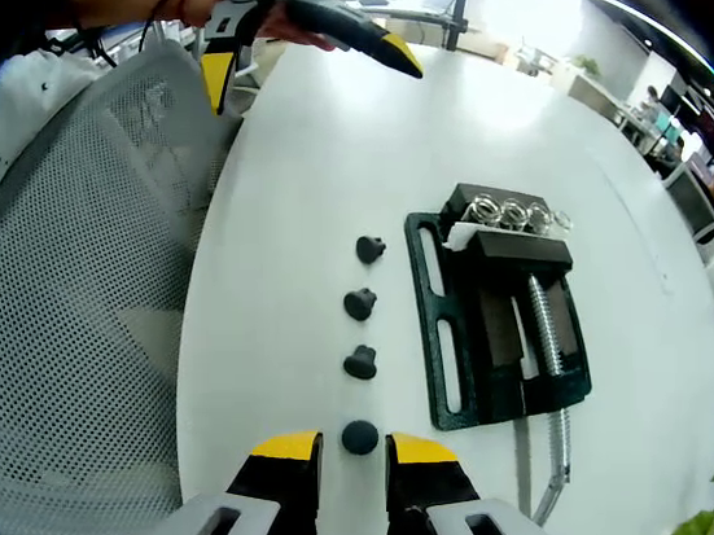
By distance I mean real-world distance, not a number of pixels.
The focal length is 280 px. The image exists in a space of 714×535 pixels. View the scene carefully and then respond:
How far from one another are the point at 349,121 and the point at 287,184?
123 millimetres

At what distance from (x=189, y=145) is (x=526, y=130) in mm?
459

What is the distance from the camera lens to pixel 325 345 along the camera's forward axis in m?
0.156

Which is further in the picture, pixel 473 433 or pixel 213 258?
pixel 213 258

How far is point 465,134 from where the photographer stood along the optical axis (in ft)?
0.955

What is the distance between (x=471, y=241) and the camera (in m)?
0.155

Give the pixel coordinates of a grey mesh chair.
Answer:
(78, 298)

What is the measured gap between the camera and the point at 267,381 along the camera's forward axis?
14.2 cm

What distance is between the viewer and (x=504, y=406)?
12.1cm

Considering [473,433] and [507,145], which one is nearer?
[473,433]

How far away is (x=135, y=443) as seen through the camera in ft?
0.340

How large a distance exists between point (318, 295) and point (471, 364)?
0.103 metres

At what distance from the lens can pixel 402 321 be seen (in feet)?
0.546

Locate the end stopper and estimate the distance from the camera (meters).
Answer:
(360, 434), 0.118 meters

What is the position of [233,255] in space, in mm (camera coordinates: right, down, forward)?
(-88, -10, 183)

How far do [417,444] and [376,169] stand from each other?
217 mm

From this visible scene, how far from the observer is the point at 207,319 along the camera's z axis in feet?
0.520

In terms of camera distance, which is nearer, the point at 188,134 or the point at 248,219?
the point at 248,219

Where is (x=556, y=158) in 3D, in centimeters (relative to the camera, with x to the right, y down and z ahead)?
(29.3, -17.2, 30.6)
